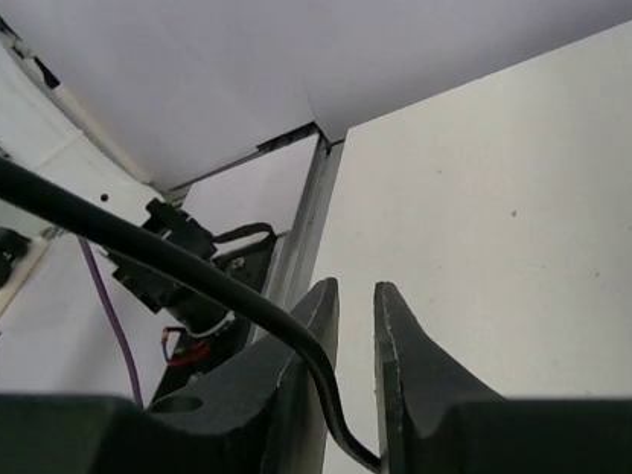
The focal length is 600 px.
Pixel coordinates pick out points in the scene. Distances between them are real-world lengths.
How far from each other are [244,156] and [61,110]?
0.390m

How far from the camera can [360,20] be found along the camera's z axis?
27.52 inches

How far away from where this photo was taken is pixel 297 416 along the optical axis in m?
0.078

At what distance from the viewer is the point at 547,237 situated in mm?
460

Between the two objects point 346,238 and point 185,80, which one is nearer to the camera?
point 346,238

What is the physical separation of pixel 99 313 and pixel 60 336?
0.212 feet

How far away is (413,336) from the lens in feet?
0.346

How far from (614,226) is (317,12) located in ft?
1.433

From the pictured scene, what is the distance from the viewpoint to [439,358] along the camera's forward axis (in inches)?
3.70

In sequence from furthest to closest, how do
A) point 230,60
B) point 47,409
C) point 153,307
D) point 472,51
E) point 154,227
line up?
point 230,60, point 472,51, point 153,307, point 154,227, point 47,409

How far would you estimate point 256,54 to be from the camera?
75.7 centimetres

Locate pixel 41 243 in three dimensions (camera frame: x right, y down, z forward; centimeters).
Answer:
(-44.9, 1.0, 103.3)

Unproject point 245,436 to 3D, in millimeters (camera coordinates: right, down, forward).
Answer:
(-6, 17, 50)

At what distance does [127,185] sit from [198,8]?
31.9 cm

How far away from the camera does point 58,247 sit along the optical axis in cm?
102.4

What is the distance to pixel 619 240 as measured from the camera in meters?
0.418

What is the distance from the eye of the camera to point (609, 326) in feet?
1.231

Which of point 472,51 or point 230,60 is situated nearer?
point 472,51

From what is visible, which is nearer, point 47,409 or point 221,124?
point 47,409

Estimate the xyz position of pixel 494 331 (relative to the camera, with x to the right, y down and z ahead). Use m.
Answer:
(0.131, 0.069, 0.426)

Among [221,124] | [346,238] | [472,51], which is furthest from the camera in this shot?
[221,124]

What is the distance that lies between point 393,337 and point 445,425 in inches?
2.43

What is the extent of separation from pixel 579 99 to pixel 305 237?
320 mm
